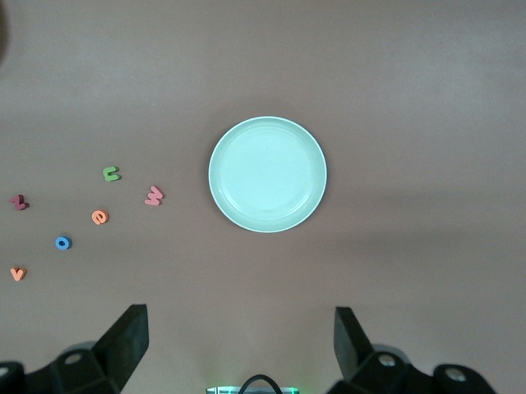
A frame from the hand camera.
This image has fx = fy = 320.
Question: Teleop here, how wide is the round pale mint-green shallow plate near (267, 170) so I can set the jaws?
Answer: Somewhere near 19.8 cm.

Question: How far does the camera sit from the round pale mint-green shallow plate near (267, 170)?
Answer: Its depth is about 55.5 cm.

